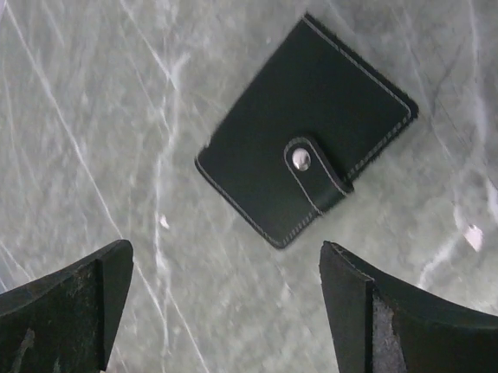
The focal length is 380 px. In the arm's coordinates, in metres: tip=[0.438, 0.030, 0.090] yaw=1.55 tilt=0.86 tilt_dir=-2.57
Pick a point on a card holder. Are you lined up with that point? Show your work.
Card holder: pixel (318, 114)
Where the gripper would land, going straight down: (297, 221)
Error right in the image: about 0.012 m
Error up in the image: about 0.055 m
Image right, in the arm's axes = (cos(yaw), sin(yaw)) = (cos(1.55), sin(1.55)) = (0.021, 1.000)
Image up, in the arm's axes = (-sin(yaw), cos(yaw)) = (-1.000, 0.021)
Move = error right * image right + error up * image up = 0.012 * (0.021, 1.000) + 0.055 * (-1.000, 0.021) = (-0.055, 0.013) m
New position = tip + move = (0.438, 0.030) + (-0.055, 0.013) = (0.383, 0.043) m
Length of the move = sqrt((-0.055)^2 + 0.013^2) = 0.057 m
Lined up (within 0.02 m)? 0.057 >= 0.02, so no
